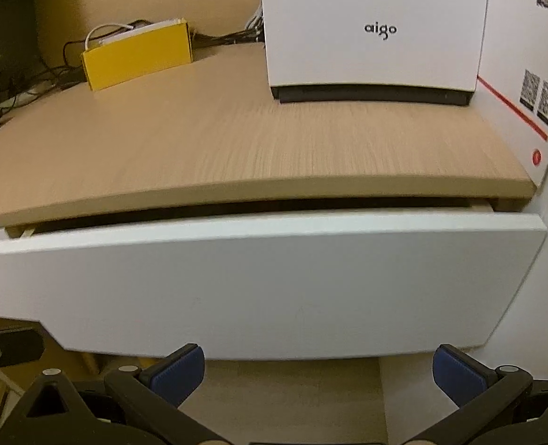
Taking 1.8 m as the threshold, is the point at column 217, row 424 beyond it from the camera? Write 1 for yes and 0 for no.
0
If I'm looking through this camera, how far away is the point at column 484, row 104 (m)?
0.284 m
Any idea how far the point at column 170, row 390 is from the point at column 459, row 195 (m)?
0.224 m
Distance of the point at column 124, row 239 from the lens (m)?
0.242 m
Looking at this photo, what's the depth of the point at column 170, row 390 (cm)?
9.5 cm
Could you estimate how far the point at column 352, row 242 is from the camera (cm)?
22.2 cm
